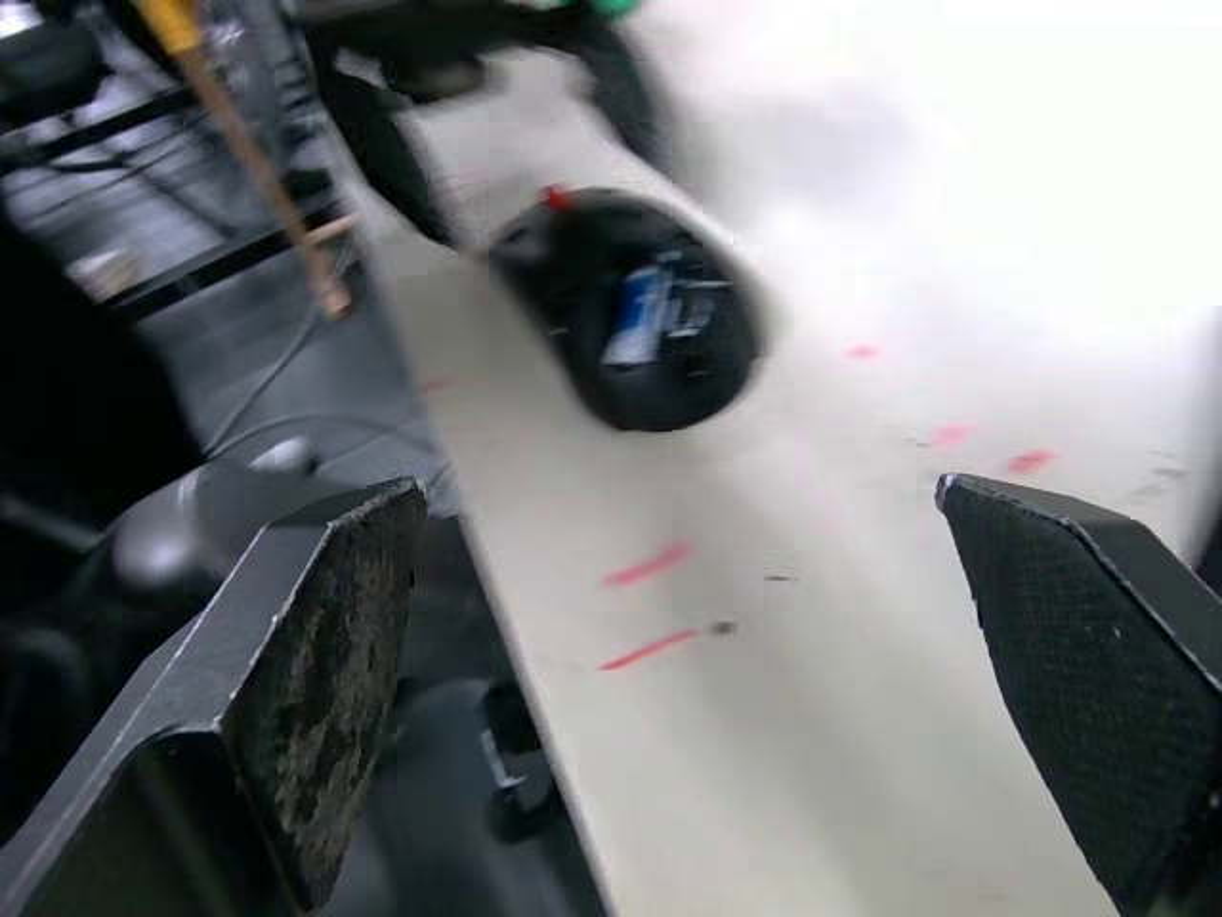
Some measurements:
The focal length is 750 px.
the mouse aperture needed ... 5.6 cm.
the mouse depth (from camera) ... 20.7 cm.
